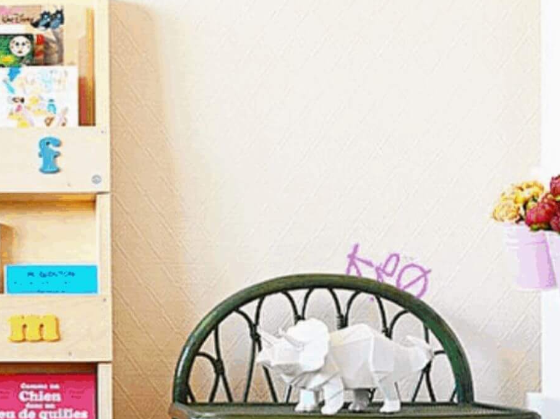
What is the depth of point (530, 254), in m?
2.215
